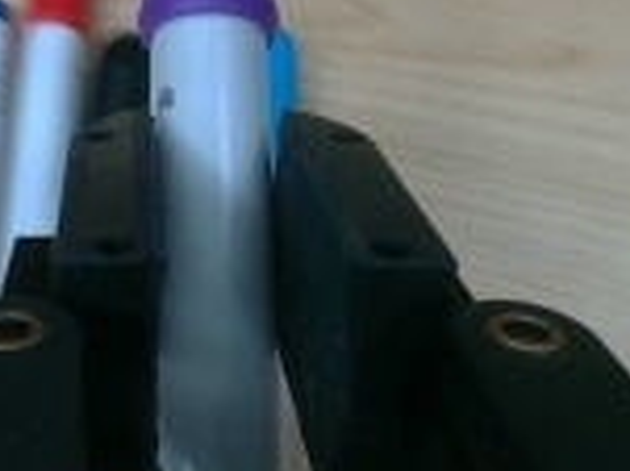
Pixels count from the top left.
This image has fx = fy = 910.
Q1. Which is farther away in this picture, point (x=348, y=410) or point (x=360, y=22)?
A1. point (x=360, y=22)

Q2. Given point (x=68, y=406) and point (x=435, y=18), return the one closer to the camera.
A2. point (x=68, y=406)

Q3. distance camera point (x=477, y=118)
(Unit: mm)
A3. 226

